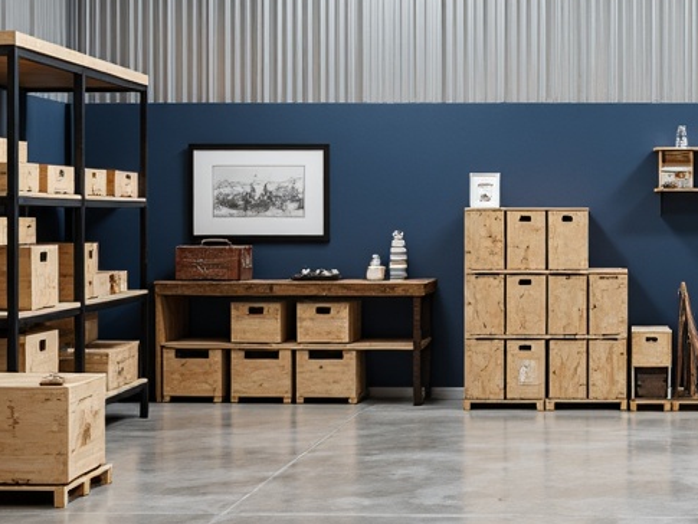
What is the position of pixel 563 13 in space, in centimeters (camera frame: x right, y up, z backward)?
(190, 222, -1119)

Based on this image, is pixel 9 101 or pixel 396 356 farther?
pixel 396 356

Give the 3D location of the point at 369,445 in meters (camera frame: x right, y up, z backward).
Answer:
(0.16, -1.26, -9.05)

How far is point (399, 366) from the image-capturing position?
11.5 meters

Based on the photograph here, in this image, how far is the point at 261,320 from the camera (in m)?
11.0

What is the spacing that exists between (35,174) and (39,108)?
2.29m

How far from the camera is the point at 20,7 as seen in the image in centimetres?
1116

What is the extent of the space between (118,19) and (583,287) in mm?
4972

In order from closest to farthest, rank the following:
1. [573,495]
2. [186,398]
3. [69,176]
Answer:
[573,495], [69,176], [186,398]

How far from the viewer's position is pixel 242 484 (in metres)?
7.86

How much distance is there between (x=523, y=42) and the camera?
11.3 metres

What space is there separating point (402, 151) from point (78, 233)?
313 centimetres

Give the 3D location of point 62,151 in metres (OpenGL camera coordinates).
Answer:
(-2.42, 0.96, -11.47)

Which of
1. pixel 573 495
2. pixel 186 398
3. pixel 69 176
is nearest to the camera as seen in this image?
pixel 573 495

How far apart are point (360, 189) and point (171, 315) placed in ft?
6.36

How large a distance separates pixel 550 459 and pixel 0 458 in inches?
130

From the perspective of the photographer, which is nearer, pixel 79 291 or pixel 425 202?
pixel 79 291

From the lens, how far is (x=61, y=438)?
7.45m

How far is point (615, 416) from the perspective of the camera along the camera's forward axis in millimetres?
10094

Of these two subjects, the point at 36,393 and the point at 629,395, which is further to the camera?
the point at 629,395

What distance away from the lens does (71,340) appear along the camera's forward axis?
10470mm

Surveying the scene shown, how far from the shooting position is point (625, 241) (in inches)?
434

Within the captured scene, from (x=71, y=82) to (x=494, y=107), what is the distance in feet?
11.5
